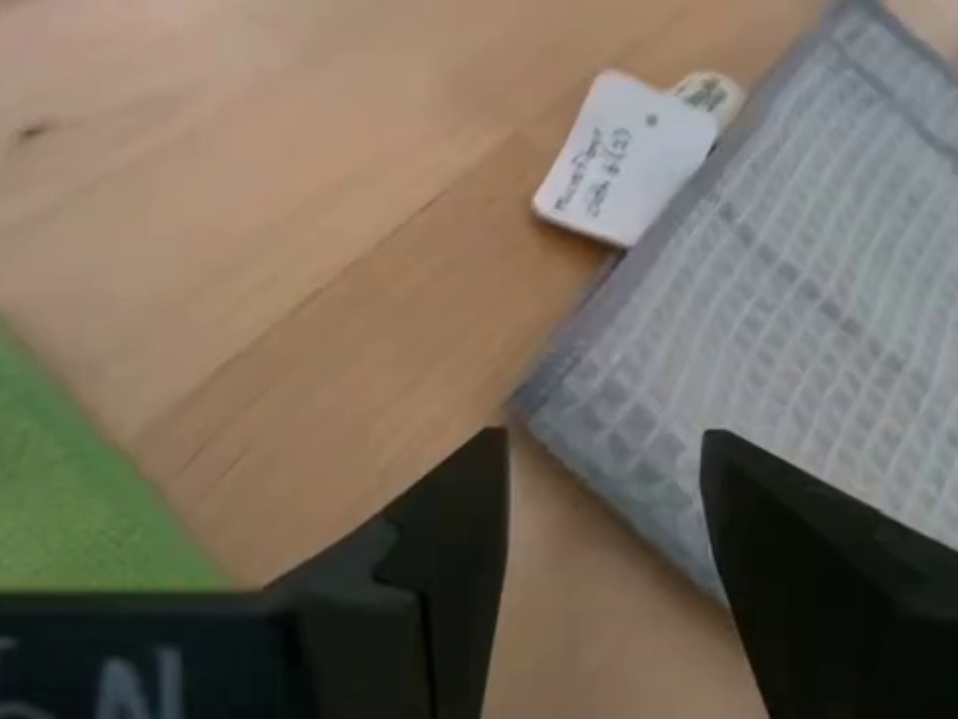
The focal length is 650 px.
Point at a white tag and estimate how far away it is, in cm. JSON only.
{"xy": [641, 138], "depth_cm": 17.6}
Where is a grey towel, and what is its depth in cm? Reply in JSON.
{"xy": [885, 302], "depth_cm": 18.5}
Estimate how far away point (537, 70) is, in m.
0.182
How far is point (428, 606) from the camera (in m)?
0.062
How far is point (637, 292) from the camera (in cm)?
15.8
